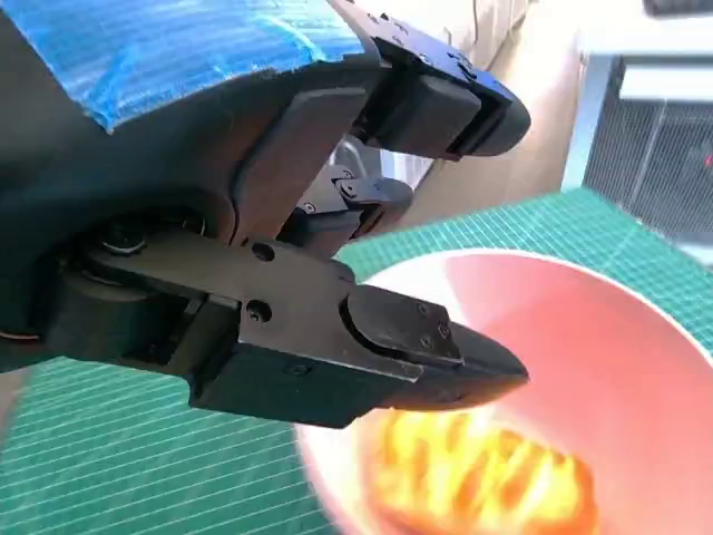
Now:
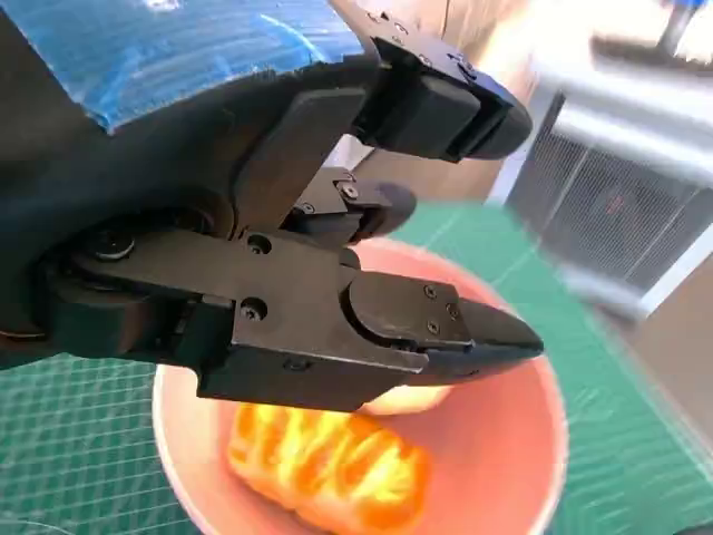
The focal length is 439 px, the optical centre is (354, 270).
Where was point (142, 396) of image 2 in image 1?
[278, 442]
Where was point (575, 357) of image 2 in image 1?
out of view
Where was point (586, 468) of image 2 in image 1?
out of view
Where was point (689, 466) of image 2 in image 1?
out of view
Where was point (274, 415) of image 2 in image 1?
[416, 443]
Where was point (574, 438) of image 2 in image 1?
out of view
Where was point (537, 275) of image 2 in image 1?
[649, 252]
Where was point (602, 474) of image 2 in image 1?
out of view
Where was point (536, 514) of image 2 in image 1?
out of view
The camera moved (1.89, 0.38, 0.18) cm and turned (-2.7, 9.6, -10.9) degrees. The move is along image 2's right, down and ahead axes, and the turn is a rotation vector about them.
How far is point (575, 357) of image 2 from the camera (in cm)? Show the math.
Same point in image 1: out of view, so can't triangulate
Depth by eye ≈ 37.3 cm
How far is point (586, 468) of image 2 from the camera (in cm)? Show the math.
Same point in image 1: out of view, so can't triangulate
Depth by eye ≈ 29.8 cm
